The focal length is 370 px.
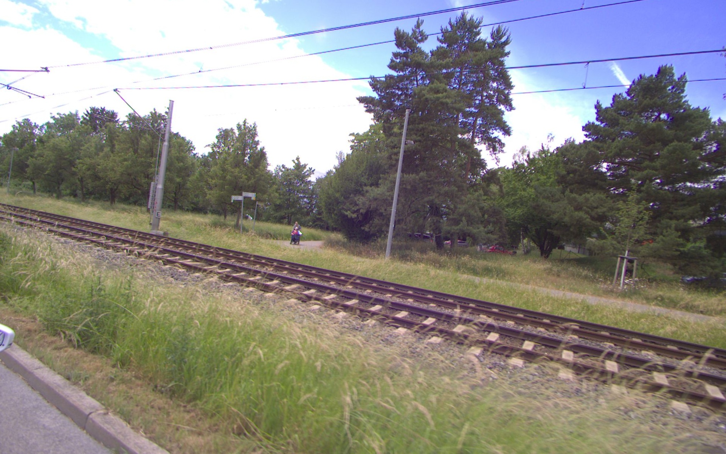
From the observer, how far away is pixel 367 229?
23.7 m

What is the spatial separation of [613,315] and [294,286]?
10.0m

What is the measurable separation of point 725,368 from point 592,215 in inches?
746

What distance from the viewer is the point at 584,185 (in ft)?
84.8

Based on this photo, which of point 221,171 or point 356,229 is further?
point 221,171

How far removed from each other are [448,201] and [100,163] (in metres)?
37.5

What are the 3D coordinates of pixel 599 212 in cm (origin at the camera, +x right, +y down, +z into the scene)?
(1421, -145, 2259)

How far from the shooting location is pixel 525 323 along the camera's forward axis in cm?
888

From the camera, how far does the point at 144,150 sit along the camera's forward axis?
37590 millimetres

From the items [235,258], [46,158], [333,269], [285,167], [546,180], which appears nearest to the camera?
[235,258]

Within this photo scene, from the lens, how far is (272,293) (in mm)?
8621

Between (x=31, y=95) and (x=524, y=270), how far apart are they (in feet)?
84.8

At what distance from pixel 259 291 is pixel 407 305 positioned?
11.2ft

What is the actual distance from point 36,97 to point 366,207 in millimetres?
17421

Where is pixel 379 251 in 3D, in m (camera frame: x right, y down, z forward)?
(0.91, 0.87, 23.47)

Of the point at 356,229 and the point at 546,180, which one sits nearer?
the point at 356,229

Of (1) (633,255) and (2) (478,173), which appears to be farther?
(2) (478,173)

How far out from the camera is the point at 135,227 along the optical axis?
2479 centimetres

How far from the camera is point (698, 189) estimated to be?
20.2 metres

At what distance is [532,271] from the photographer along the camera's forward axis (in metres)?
20.5

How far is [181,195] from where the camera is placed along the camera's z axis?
165 ft

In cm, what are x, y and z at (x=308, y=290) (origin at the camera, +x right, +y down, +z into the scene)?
(-148, 135, 978)

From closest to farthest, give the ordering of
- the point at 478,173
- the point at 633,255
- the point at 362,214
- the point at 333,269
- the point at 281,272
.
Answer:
the point at 281,272, the point at 333,269, the point at 633,255, the point at 362,214, the point at 478,173
